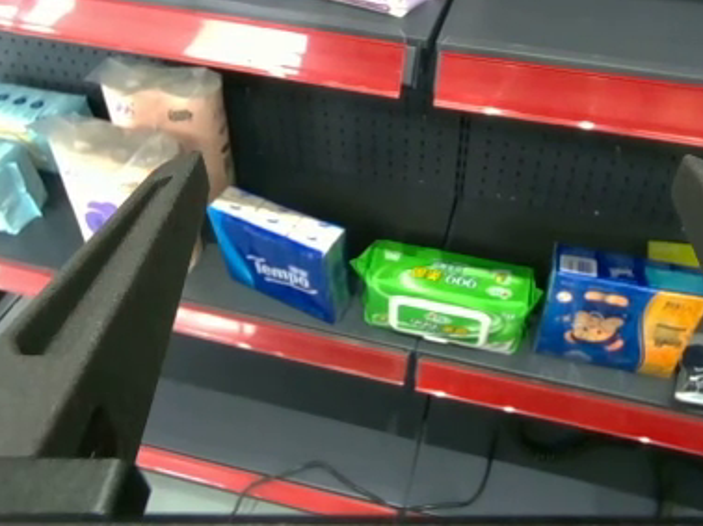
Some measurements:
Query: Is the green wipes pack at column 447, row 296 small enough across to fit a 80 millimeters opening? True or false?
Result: False.
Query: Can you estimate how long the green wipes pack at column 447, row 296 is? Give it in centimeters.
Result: 17.4 centimeters.
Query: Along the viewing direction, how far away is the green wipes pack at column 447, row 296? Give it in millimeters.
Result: 639 millimeters.
